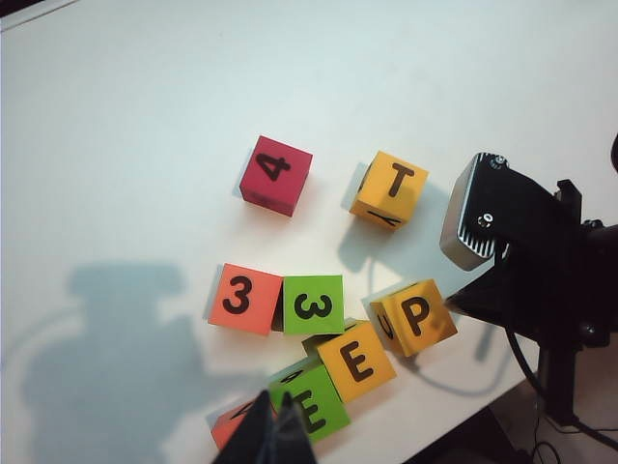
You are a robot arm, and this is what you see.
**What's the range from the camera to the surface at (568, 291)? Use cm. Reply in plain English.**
I'd say 24.9 centimetres.

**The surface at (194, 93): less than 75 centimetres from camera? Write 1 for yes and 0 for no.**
1

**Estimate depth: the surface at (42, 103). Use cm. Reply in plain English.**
Estimated at 42.5 centimetres.

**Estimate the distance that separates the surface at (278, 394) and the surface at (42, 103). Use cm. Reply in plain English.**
Around 35.3 centimetres, point to point.

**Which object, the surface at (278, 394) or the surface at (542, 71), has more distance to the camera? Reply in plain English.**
That's the surface at (542, 71).

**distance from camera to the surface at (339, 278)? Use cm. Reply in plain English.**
The surface at (339, 278) sits about 37.2 centimetres away.

